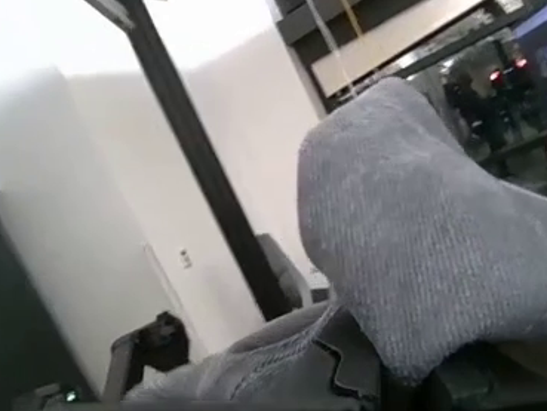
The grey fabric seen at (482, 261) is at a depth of 0.08 meters.
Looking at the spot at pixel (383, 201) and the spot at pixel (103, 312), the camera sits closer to the spot at pixel (383, 201).
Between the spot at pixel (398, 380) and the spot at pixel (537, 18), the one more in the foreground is the spot at pixel (398, 380).
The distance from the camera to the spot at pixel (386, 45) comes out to 3.60 meters.
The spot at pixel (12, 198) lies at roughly 3.47 meters from the camera.
